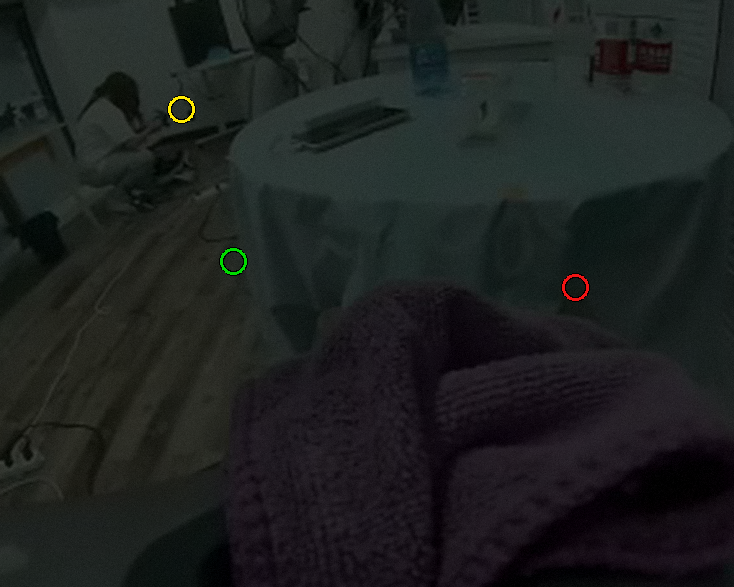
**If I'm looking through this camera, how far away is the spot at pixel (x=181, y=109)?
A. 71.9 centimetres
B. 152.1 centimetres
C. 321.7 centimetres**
C.

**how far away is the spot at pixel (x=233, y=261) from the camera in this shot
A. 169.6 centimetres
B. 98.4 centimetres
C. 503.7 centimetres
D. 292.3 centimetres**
A.

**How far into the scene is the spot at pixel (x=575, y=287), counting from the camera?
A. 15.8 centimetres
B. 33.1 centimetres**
B.

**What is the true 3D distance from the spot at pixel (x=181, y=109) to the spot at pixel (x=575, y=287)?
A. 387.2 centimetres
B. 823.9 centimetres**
A.

